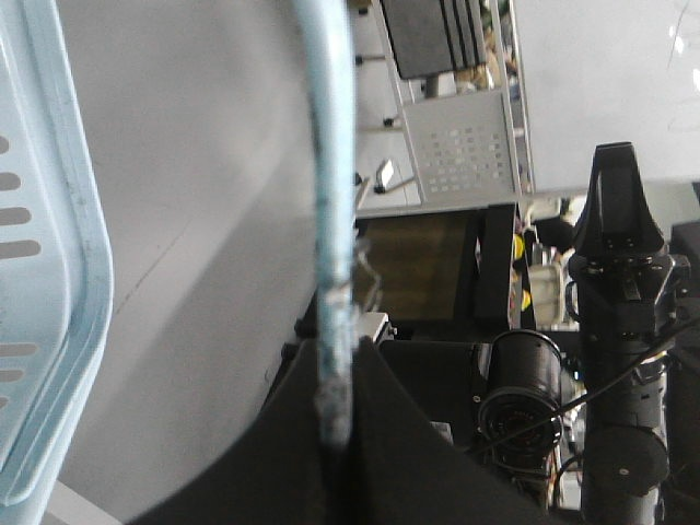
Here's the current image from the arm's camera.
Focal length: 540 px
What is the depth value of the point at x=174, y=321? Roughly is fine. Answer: About 1.4 m
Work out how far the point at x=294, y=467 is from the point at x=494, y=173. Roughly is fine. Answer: About 2.2 m
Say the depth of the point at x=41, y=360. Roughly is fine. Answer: About 0.3 m
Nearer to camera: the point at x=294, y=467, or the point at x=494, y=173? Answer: The point at x=294, y=467
